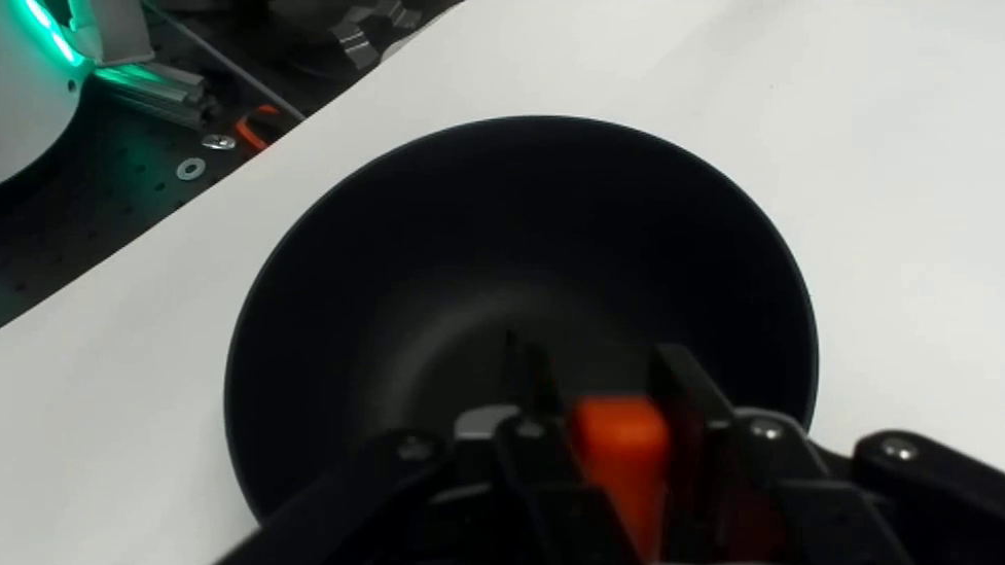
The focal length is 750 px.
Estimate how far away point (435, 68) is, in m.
0.398
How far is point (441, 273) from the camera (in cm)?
29.7
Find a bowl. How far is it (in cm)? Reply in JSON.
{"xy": [525, 205], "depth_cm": 28.8}
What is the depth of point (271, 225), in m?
0.354
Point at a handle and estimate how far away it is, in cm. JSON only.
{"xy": [622, 444], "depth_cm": 13.9}
